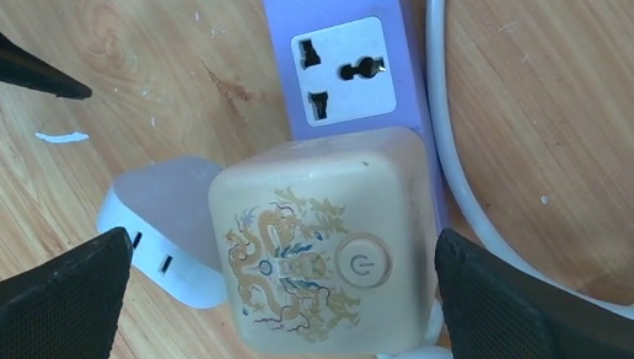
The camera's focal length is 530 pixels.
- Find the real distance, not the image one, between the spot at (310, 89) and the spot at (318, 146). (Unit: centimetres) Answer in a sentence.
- The spot at (310, 89) and the spot at (318, 146) sit about 4.5 centimetres from each other.
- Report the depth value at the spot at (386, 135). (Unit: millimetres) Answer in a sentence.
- The camera is separated from the spot at (386, 135) by 163 millimetres.
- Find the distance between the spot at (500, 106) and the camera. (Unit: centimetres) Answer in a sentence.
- In camera coordinates, the spot at (500, 106) has a depth of 20.7 centimetres.
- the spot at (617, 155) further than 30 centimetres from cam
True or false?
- false
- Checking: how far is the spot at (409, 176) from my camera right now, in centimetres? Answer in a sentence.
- In camera coordinates, the spot at (409, 176) has a depth of 13.8 centimetres.
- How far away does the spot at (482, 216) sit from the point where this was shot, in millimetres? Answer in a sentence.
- The spot at (482, 216) lies at roughly 208 millimetres from the camera.
